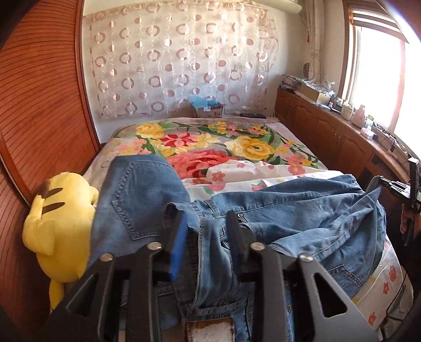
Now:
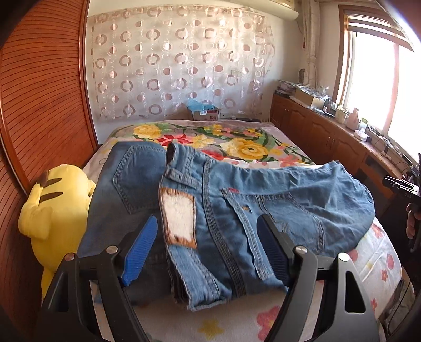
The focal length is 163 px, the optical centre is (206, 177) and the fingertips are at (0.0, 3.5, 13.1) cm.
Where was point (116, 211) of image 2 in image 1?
[118, 237]
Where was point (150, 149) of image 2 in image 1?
[151, 164]
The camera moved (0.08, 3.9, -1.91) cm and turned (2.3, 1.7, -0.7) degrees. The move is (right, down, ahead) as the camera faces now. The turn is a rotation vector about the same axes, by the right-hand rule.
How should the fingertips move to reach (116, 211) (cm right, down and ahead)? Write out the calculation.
In image 1: (118, 237)
Lens distortion: too large to triangulate
Depth by eye ≈ 19.9 cm
Right of the camera ≈ -12.6 cm
Down from the camera ≈ 4.8 cm
Offset = (right, down, depth) - fingertips = (-12.6, 4.8, 19.9) - (0.0, 3.5, 13.1) = (-12.6, 1.3, 6.8) cm
Would closing now pinch that exact spot? no
